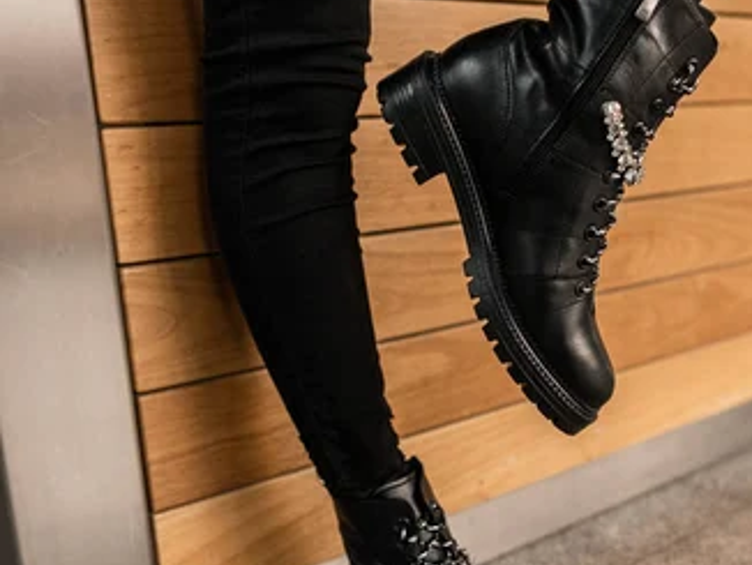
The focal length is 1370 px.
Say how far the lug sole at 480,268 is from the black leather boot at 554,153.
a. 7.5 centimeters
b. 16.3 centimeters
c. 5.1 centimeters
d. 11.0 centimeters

a

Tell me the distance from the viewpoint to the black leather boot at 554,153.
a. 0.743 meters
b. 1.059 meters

a

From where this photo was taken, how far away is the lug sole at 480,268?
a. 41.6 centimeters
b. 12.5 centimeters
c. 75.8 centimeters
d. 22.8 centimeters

c

